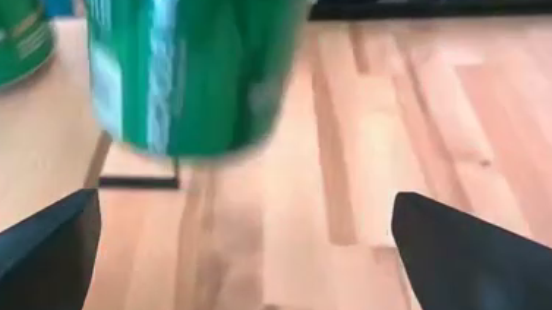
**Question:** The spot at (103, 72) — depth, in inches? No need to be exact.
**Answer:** 5 in

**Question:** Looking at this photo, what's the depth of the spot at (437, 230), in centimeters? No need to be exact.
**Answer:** 10 cm

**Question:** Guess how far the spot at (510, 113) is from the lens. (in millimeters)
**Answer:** 424 mm

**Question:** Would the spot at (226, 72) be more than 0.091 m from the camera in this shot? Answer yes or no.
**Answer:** yes

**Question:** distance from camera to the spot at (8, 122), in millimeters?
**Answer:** 195 mm

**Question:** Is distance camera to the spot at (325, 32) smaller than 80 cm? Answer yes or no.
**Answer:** yes

